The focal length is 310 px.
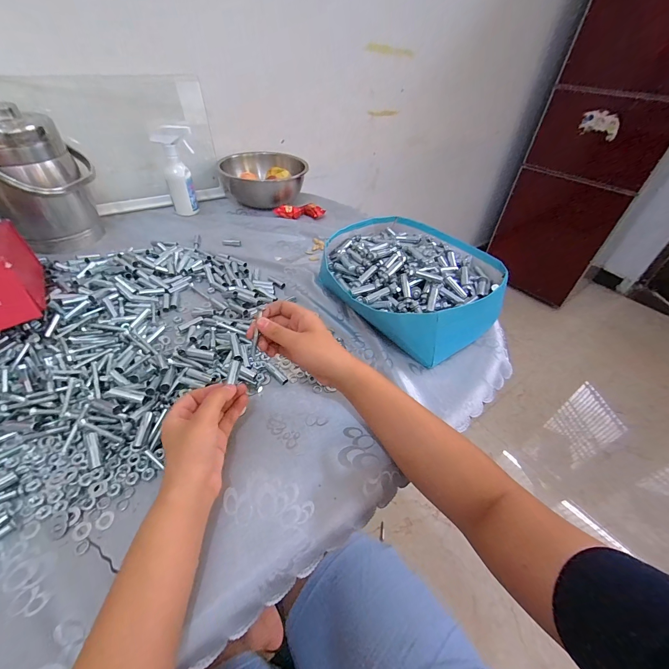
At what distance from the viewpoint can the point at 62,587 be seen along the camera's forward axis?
0.269 m

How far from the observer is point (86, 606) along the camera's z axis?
0.260m

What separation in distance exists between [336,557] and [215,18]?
3.946 ft

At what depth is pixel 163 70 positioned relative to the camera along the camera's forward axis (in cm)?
79.1

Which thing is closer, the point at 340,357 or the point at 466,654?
the point at 340,357

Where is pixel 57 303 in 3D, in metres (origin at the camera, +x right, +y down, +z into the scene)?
(-0.422, -0.047, 0.475)

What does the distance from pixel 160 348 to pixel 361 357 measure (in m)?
0.297

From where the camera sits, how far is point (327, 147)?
1095mm

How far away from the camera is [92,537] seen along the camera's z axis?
294 millimetres

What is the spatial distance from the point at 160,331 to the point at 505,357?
543 mm

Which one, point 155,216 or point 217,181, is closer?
point 155,216

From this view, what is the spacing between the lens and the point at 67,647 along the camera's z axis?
24.3 cm

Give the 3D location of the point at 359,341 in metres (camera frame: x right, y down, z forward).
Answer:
(0.040, 0.012, 0.492)

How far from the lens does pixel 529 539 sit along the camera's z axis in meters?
0.274

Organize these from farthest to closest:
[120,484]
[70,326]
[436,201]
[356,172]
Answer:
[436,201] → [356,172] → [70,326] → [120,484]

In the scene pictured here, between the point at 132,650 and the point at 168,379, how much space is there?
0.256 meters

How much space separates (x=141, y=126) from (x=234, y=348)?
674 millimetres

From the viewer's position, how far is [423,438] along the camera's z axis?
13.18 inches

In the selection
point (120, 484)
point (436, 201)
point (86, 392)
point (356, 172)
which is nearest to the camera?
point (120, 484)

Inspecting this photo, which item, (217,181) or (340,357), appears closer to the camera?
(340,357)

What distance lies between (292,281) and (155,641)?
49.8 centimetres

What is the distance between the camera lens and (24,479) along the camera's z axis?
320 mm

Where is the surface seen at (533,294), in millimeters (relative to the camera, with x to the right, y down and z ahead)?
(1302, -259, 2042)
